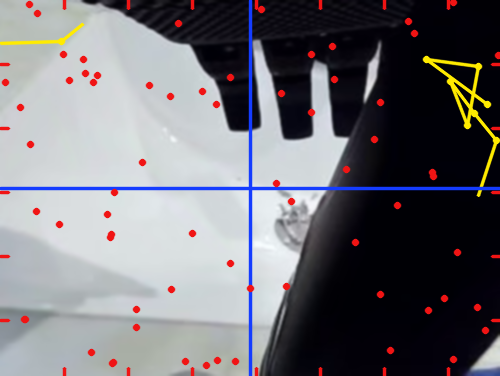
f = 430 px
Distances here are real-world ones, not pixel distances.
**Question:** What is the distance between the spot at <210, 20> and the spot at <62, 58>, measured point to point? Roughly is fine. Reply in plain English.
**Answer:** Straight line: 26 centimeters.

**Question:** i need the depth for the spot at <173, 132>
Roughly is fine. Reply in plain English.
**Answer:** It's roughly 43 centimeters from the lens.

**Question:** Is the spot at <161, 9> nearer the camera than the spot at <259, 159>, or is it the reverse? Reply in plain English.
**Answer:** I'd say the spot at <161, 9>.

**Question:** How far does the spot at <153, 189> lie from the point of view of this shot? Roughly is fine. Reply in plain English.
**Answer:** About 37 centimeters from the camera.

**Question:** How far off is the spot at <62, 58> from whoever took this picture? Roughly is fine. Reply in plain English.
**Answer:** Close to 31 centimeters.

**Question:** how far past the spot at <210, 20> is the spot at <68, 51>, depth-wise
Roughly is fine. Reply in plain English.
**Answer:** Around 24 centimeters deeper.

